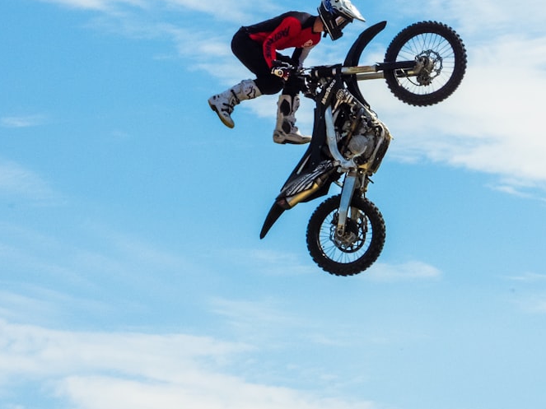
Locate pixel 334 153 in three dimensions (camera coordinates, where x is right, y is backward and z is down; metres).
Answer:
(1.10, -20.48, -0.91)

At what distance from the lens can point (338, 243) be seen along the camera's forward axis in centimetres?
2029

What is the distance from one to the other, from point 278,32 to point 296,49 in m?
0.59

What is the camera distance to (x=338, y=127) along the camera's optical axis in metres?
20.7

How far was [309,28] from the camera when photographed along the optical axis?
2077 centimetres

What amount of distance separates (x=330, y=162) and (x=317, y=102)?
3.73 ft

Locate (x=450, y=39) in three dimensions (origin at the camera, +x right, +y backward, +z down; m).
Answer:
(3.20, -20.75, -2.98)

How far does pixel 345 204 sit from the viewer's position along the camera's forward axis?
20080mm

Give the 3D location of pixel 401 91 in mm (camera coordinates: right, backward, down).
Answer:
(2329, -20821, -2047)

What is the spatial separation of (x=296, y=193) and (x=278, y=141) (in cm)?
138

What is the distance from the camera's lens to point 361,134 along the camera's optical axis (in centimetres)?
2058

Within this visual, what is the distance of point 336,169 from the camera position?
805 inches

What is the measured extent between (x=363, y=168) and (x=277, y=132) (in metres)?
1.88

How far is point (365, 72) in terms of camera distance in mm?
20785

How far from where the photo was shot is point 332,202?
20.5 m

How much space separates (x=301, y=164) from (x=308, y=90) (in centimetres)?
134

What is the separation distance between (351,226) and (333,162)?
3.94ft

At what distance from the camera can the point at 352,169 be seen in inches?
797
